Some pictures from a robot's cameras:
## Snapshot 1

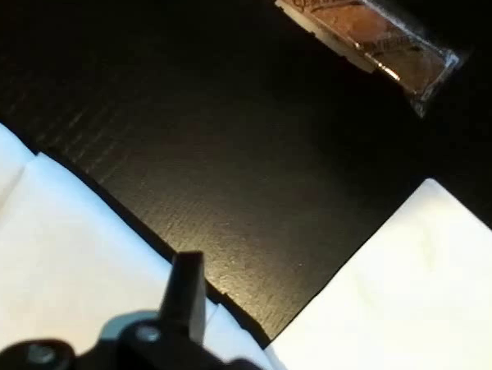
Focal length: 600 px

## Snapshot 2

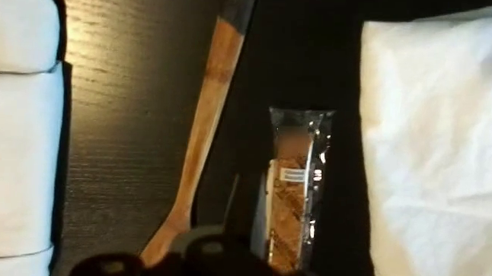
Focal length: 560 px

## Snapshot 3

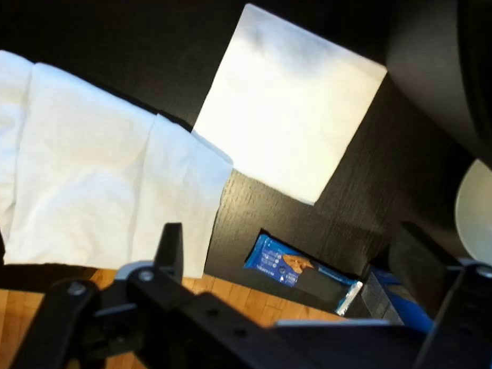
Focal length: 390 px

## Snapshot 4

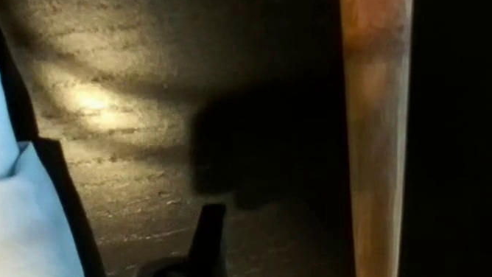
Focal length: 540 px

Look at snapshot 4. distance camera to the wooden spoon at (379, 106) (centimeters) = 17.4
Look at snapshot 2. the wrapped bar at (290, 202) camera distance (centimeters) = 43.7
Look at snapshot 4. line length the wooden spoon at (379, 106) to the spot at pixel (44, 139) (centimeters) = 11.0
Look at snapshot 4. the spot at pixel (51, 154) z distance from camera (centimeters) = 18.2
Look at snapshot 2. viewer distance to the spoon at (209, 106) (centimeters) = 43.4
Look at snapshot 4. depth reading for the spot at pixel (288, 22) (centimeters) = 16.9
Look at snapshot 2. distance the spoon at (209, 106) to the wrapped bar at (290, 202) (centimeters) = 9.7
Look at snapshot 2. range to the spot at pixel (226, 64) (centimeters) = 42.3
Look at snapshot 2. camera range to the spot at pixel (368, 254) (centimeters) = 46.7
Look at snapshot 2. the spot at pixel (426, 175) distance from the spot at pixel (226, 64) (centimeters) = 17.9
